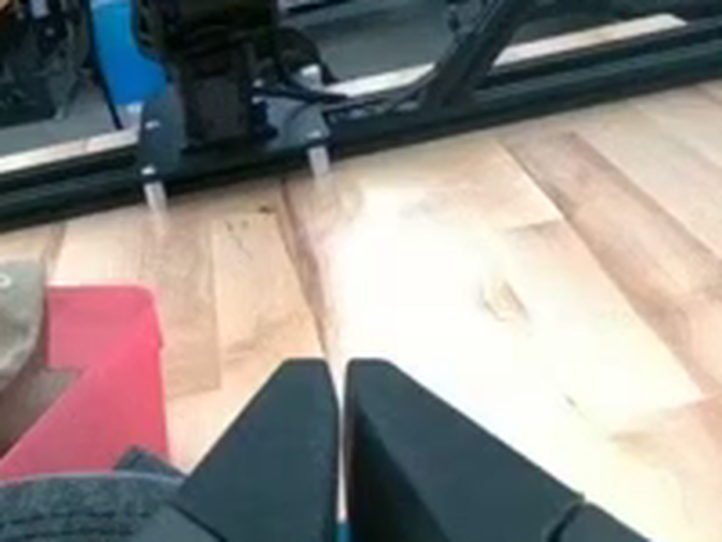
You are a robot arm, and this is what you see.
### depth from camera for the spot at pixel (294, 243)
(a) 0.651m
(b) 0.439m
(a) 0.651m

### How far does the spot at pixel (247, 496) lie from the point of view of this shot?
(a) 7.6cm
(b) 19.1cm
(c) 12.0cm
(a) 7.6cm

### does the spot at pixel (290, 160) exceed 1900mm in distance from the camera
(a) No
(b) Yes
(a) No

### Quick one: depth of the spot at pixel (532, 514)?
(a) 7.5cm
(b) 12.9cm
(a) 7.5cm

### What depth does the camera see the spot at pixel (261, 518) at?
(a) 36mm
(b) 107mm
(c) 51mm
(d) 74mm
(d) 74mm

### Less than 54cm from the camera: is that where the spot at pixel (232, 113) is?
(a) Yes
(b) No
(b) No

